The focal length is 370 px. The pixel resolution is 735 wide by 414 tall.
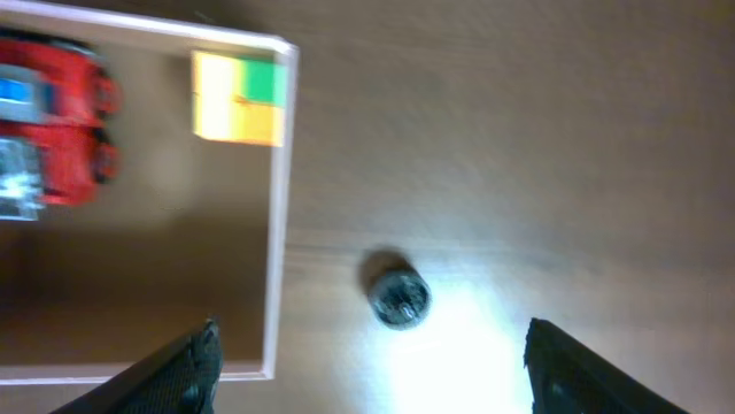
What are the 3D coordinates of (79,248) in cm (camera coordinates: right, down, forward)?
(-21.6, 3.3, 28.0)

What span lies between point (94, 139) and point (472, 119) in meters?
0.28

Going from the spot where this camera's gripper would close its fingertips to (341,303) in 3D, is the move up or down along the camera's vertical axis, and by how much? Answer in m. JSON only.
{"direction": "down", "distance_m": 0.051}

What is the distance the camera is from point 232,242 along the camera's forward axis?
299 millimetres

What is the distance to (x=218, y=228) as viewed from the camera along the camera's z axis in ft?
0.97

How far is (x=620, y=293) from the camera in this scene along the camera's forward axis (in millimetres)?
381

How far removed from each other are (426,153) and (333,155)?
78 millimetres

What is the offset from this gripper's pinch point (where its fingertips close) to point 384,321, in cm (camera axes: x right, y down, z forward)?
(1.7, 6.2, 21.8)

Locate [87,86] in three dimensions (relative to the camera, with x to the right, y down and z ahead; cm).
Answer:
(-16.9, -7.2, 22.5)

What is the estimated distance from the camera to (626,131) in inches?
13.39

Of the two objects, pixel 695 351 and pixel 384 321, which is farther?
pixel 695 351

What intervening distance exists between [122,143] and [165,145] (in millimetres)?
30

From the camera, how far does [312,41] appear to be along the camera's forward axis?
0.28 metres

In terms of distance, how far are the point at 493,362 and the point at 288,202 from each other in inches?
10.18

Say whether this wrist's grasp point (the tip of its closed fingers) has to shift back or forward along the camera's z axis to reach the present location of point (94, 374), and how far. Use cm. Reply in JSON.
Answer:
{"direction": "forward", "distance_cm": 12.1}

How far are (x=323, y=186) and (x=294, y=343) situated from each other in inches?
5.61

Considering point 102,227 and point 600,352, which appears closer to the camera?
point 102,227

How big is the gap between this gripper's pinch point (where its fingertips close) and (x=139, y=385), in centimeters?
5.0

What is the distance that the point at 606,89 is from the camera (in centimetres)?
32.7

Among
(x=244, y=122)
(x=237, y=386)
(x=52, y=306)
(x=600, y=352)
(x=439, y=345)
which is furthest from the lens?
(x=600, y=352)

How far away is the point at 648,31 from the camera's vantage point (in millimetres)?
322

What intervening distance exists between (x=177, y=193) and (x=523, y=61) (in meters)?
0.30

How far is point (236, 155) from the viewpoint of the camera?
0.28 meters

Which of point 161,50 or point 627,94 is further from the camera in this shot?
point 627,94

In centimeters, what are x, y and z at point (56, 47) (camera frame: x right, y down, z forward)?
(-18.2, -9.3, 21.8)

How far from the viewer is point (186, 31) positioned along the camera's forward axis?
0.577 feet

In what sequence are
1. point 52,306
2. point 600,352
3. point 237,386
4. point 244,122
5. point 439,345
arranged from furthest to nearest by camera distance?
point 600,352, point 439,345, point 237,386, point 52,306, point 244,122
